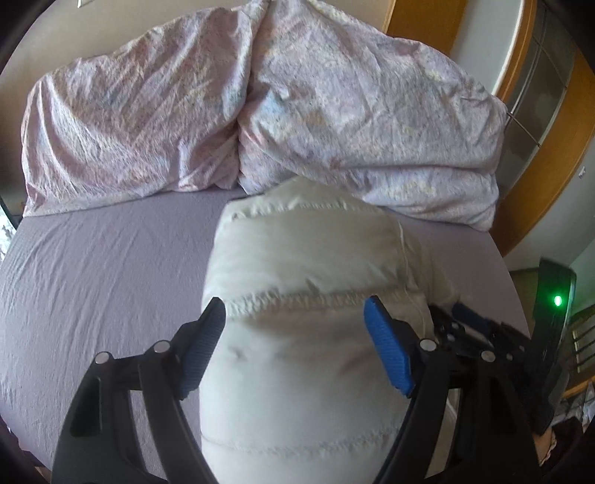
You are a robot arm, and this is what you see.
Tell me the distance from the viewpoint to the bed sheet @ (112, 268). Its depth is about 23.6 cm.
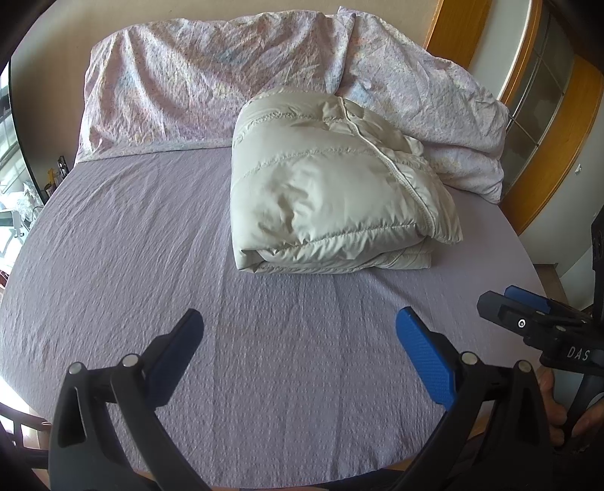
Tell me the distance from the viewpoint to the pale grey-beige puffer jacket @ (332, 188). Its depth is about 20.8 cm.
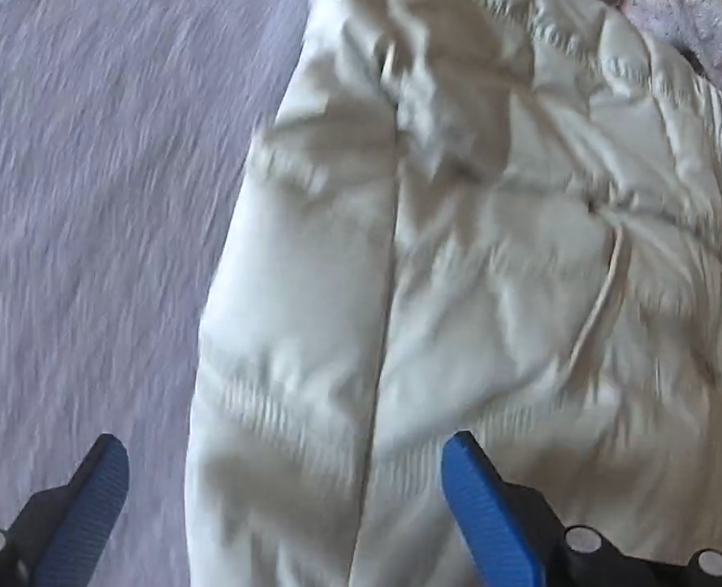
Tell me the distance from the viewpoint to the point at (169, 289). Its depth is about 15.4 cm.
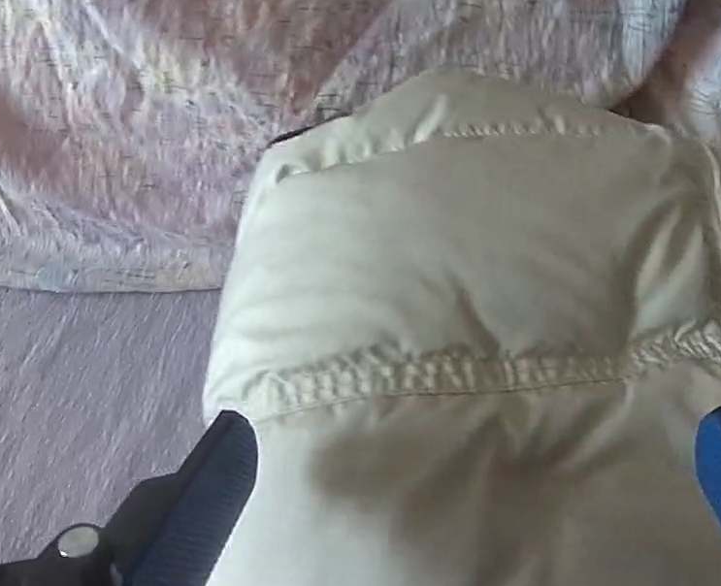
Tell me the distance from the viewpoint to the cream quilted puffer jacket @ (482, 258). Its depth is about 15.5 cm.
